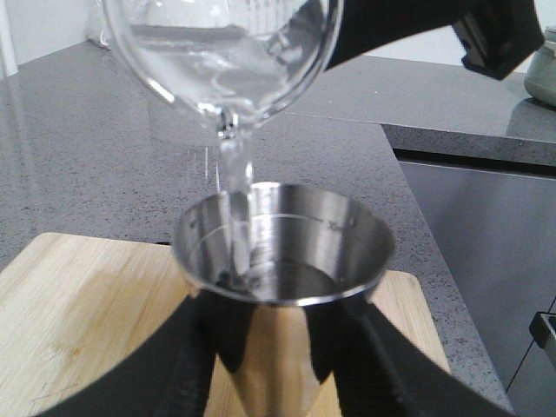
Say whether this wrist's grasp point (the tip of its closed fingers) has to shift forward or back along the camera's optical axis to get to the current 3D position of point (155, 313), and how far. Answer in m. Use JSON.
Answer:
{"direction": "forward", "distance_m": 0.143}

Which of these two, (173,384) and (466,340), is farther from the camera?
(466,340)

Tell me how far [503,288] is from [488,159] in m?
0.262

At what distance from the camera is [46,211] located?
1.218 feet

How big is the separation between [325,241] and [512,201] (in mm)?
715

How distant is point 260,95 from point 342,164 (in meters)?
0.440

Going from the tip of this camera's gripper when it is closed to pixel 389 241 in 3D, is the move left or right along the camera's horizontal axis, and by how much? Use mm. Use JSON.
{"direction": "right", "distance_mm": 26}

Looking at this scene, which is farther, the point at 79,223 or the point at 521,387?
the point at 521,387

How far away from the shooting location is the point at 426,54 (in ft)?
3.827

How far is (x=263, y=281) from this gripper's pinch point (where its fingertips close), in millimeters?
9

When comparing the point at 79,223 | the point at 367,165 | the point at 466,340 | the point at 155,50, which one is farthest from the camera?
the point at 367,165

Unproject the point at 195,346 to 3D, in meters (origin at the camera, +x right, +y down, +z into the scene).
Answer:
(-0.016, 0.031, 0.085)

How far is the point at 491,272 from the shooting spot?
0.790 m

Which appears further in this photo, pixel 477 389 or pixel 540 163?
pixel 540 163

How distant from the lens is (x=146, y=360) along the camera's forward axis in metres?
0.076

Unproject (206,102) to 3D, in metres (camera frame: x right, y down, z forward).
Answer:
(-0.015, -0.019, 0.090)

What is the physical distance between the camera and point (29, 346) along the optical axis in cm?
22.9

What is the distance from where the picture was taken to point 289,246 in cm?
12.0

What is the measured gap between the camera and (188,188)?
1.423 ft

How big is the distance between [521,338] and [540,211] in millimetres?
289

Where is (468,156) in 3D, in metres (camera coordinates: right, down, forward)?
(0.311, -0.056, 0.704)

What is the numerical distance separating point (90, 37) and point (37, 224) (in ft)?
2.468

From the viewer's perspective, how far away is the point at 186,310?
9.4 centimetres

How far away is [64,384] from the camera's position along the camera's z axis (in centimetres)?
21.2

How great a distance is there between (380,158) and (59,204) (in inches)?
14.72

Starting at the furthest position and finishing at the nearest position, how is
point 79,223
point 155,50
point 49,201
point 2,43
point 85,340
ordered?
point 2,43, point 49,201, point 79,223, point 85,340, point 155,50

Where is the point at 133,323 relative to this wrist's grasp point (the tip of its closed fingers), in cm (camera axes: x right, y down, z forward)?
(-8.4, 4.4, 13.4)
